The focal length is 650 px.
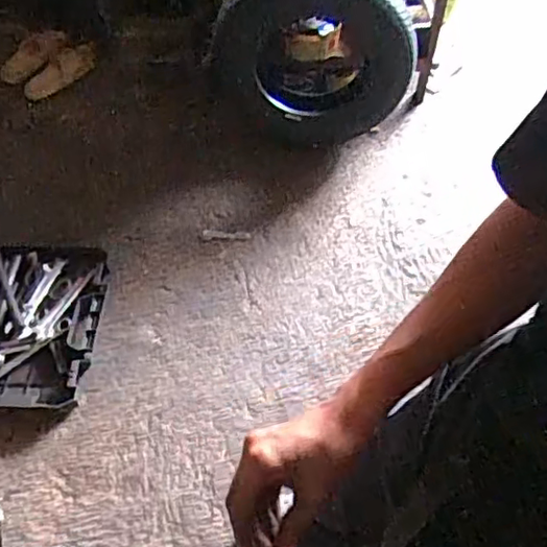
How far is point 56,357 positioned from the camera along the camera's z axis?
58.04 inches

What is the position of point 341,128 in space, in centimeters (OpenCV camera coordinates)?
(18.8, -39.8, 177.4)

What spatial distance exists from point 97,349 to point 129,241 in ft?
0.998

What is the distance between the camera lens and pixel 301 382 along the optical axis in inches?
57.76

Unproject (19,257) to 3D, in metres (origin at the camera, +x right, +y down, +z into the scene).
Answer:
(-0.619, -0.040, 1.577)

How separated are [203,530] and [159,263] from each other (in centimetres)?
63.8

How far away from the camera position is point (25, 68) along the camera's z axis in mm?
1984

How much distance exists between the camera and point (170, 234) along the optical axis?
1.676 m

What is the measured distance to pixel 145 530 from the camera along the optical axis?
1307 millimetres

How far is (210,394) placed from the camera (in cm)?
146.2

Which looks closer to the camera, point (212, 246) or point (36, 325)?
point (36, 325)

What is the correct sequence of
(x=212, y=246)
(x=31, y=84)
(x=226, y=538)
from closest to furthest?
(x=226, y=538) < (x=212, y=246) < (x=31, y=84)

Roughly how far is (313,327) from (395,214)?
388mm

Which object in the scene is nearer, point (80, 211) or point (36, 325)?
point (36, 325)

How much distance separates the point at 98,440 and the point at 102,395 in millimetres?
97

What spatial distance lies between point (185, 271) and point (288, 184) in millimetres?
362

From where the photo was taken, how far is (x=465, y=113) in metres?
1.926

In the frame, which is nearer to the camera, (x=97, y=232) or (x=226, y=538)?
(x=226, y=538)

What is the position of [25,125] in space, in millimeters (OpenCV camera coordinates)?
(-663, -395, 1710)

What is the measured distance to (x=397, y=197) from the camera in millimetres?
1708

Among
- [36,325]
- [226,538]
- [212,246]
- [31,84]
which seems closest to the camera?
[226,538]

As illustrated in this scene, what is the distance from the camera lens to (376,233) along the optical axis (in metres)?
1.660

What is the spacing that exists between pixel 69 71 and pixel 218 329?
3.453ft
